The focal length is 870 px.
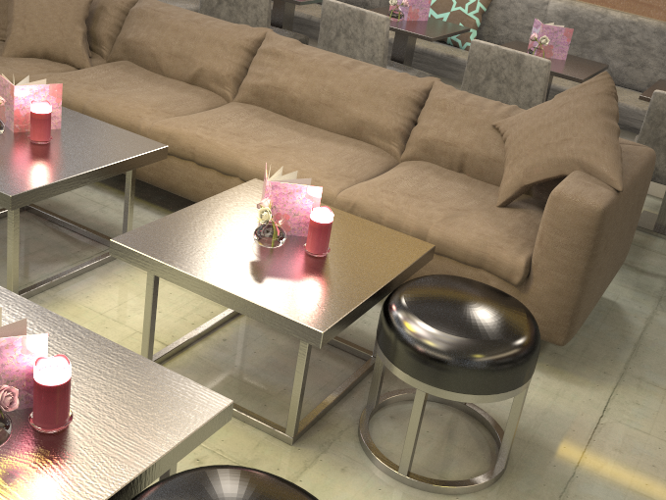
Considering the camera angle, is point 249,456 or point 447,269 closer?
point 249,456

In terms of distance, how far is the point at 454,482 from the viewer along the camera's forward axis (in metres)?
2.23

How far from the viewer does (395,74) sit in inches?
133

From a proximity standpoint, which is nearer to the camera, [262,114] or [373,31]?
[262,114]

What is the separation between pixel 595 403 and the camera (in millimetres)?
2691

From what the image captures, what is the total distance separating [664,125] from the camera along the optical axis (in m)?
3.43

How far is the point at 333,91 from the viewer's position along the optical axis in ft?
11.1

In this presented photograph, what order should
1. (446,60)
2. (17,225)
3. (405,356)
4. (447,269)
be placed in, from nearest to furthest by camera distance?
(405,356), (17,225), (447,269), (446,60)

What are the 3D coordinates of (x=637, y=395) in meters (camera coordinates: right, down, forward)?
(0.98, 0.47, 2.76)

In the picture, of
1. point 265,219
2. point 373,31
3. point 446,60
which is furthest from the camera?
point 446,60

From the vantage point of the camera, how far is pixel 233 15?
433 centimetres

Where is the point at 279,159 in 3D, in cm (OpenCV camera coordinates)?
(-19, -32, 310)

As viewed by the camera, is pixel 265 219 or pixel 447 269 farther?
pixel 447 269

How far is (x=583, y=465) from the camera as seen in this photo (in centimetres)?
241

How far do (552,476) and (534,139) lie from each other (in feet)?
3.69

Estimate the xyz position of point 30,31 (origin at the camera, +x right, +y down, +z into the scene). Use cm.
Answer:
(-126, -91, 365)

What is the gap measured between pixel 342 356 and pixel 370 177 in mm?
718

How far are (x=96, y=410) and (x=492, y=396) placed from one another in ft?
3.07

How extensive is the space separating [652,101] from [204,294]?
2.13 metres

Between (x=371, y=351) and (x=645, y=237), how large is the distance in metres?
1.89

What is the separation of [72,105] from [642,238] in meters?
2.58

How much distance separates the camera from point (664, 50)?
4553mm

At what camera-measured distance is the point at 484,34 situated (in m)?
5.04
